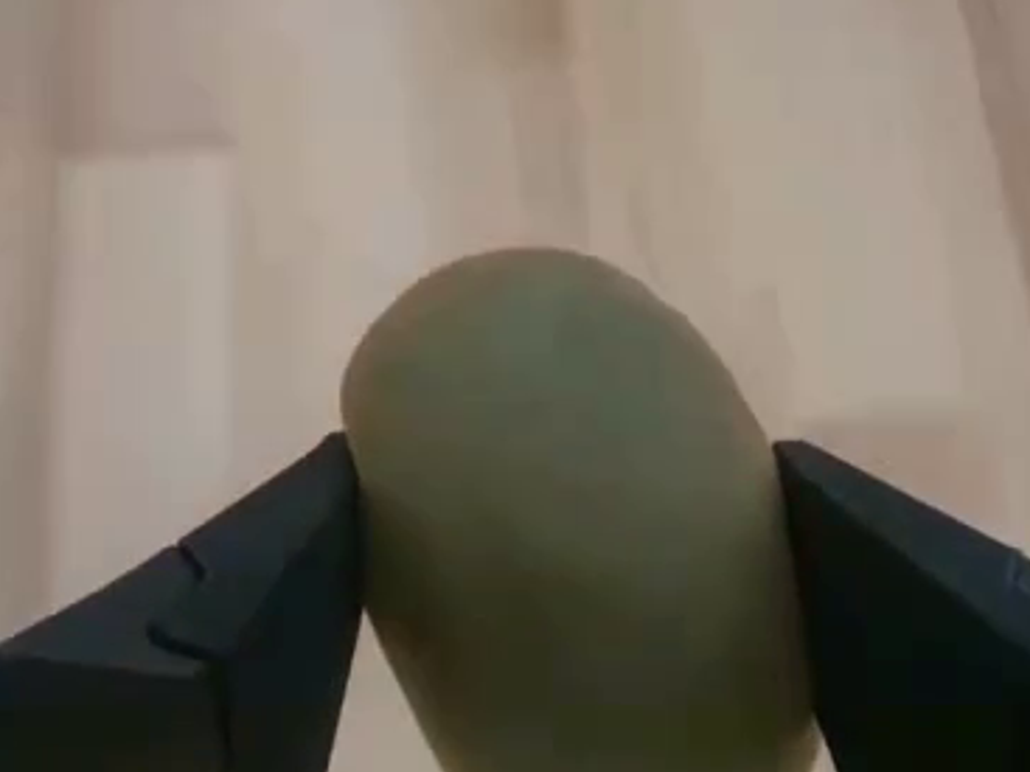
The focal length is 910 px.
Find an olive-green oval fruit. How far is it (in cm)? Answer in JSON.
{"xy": [579, 579], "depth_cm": 8.5}
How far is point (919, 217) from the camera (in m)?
0.237
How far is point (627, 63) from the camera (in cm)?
24.5
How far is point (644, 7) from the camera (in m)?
0.249
